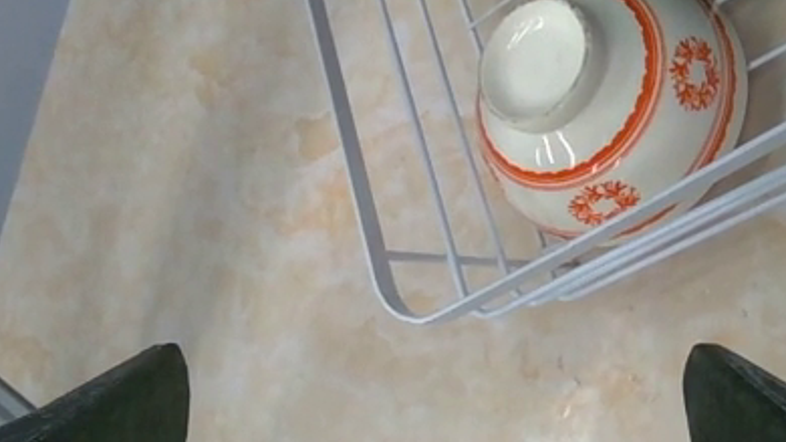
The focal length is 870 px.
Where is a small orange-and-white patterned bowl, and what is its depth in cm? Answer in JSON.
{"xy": [611, 79], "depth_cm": 30.5}
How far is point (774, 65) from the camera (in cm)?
34.8
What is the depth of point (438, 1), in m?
0.460
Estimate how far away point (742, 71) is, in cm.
32.4
